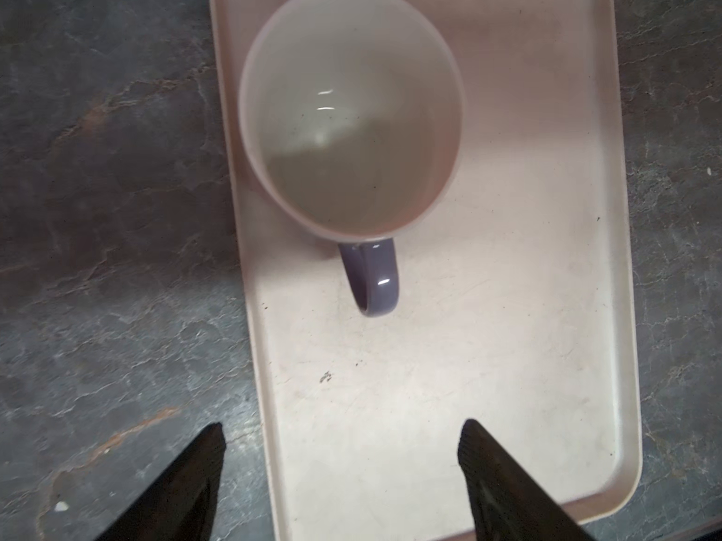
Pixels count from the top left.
Imagine arms parked at each side of the frame. Which arm, left or right, would need to stretch less to reach the tray near column 504, row 342?
Answer: Right
If someone accidentally deleted half the image and the part of the tray near column 504, row 342 vanished, which half went, left or right?
Answer: Right
